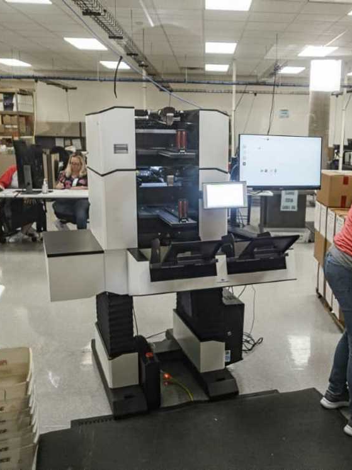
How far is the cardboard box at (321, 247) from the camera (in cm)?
358.8
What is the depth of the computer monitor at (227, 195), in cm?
225.2
